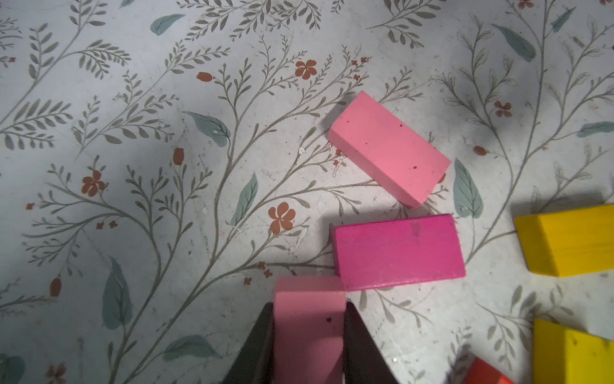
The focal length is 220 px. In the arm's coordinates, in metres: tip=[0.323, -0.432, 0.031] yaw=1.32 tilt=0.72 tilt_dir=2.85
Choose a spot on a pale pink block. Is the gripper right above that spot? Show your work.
Pale pink block: pixel (389, 151)
Spot straight below the gripper: (306, 313)
Offset right in the picture: about 0.043 m
Offset up in the picture: about 0.072 m
Picture right, in the arm's axes = (cos(yaw), sin(yaw)) = (cos(1.32), sin(1.32)) = (0.248, 0.969)
Picture up, in the arm's axes = (-sin(yaw), cos(yaw)) = (-0.969, 0.248)
Move = offset right * picture right + offset up * picture up = 0.043 * (0.248, 0.969) + 0.072 * (-0.969, 0.248) = (-0.059, 0.060) m
Goal = tip + move = (0.323, -0.432) + (-0.059, 0.060) = (0.264, -0.372) m
Distance to move = sqrt((-0.059)^2 + 0.060^2) = 0.084 m
Lined up (within 0.02 m)? 0.084 >= 0.02, so no
